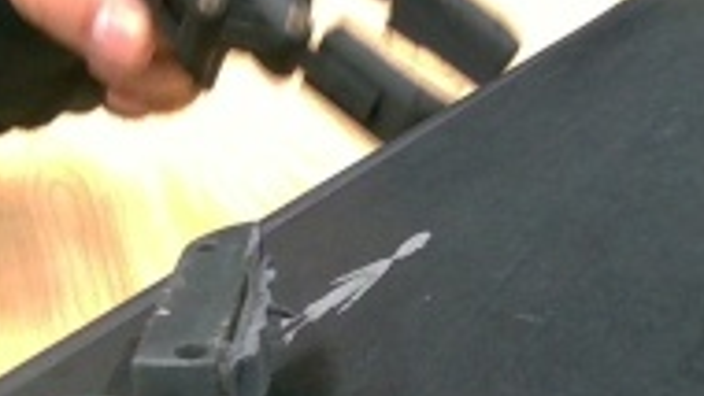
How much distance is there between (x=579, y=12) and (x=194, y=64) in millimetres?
360

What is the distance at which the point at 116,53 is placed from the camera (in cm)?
22.7

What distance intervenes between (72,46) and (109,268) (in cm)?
12.8

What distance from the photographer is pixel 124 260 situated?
346 mm

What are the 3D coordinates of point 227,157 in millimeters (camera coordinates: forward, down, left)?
(404, -20, 62)

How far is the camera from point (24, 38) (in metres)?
0.261

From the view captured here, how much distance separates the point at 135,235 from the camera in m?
0.359

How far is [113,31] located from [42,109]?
3.24 inches

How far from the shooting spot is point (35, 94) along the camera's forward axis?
0.283m

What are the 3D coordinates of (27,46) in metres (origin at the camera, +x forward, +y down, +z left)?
(0.264, -0.050, 0.107)

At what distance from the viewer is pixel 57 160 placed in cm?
40.5

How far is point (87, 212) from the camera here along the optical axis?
1.223 feet

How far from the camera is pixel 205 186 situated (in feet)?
1.267
